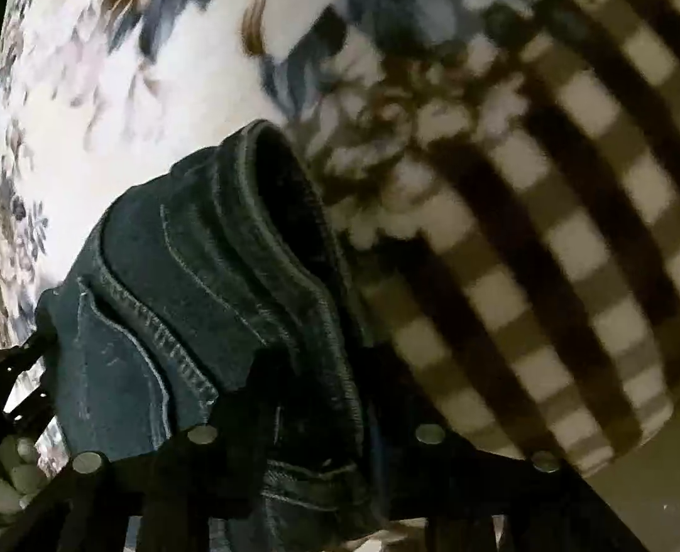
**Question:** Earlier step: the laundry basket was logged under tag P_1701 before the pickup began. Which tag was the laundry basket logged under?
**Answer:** P_1701

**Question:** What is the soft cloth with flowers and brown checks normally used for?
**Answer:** covering a bed or keeping warm

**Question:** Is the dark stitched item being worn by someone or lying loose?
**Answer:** lying loose

**Question:** Distance, the point at <488, 384> to the jeans at <205, 286>? Tell me briefly.
**Answer:** About 103 mm apart.

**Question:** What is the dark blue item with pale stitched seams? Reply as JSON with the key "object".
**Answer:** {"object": "jeans"}

